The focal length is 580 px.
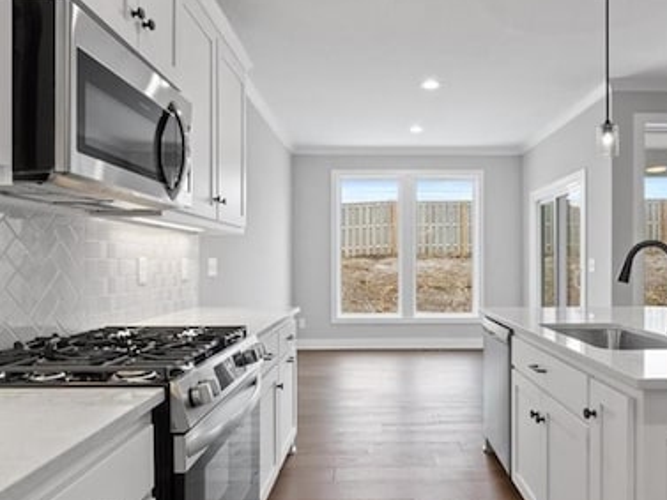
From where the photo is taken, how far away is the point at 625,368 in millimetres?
1475

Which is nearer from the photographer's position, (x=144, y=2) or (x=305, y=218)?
(x=144, y=2)

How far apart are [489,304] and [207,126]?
588 centimetres

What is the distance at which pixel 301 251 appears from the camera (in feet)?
25.7

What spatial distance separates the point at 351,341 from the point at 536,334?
560 centimetres

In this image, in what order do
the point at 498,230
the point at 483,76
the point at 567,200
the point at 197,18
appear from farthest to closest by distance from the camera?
the point at 498,230 > the point at 567,200 > the point at 483,76 > the point at 197,18

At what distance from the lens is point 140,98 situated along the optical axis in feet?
5.80

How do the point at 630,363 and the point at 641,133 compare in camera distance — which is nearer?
the point at 630,363

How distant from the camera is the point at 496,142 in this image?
727 centimetres

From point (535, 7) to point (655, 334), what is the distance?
211 cm

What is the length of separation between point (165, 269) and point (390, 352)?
15.6ft

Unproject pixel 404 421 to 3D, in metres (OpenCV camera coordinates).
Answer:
(0.51, 1.24, 4.12)

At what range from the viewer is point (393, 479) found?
3020 mm

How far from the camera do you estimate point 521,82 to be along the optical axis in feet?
15.9

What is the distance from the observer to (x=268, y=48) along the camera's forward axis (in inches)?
165

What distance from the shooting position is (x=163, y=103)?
6.38 ft

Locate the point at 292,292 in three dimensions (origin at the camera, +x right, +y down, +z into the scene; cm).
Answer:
(-52, 57, 777)

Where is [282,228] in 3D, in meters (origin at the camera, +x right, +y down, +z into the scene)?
(-0.59, -0.24, 7.02)

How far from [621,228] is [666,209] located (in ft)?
2.05

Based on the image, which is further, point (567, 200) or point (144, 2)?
point (567, 200)

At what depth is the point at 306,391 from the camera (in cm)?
522

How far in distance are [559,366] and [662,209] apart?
3.81m

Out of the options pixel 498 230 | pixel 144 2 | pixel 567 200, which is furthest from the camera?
pixel 498 230
